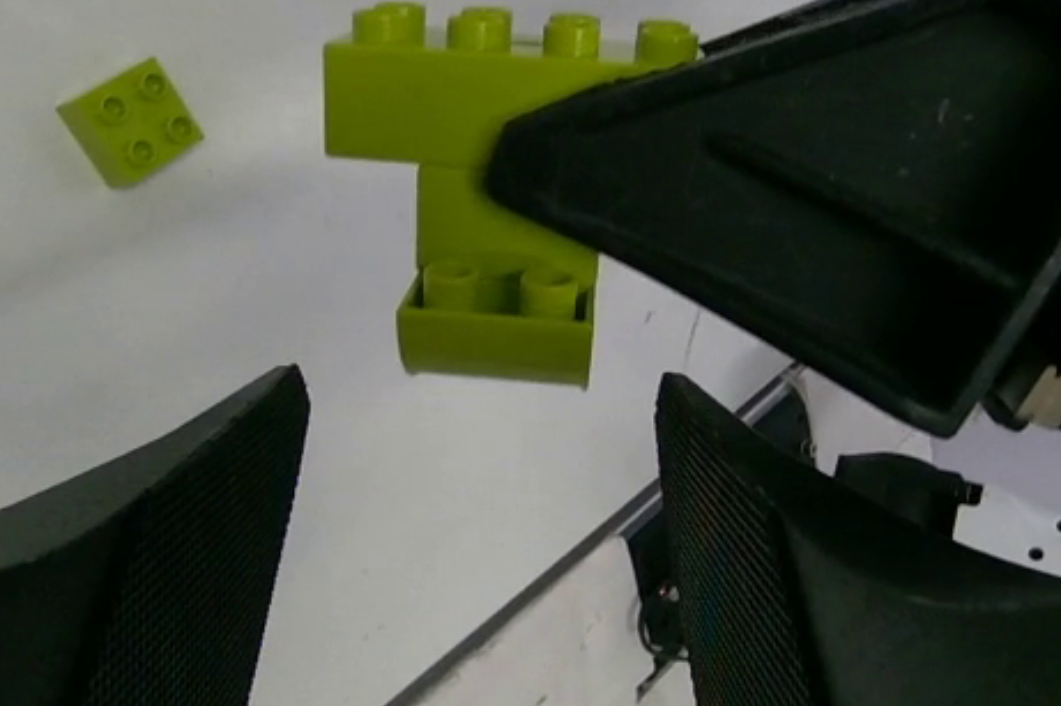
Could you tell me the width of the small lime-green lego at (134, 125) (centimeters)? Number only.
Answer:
3.5
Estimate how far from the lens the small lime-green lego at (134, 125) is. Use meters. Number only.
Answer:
0.292
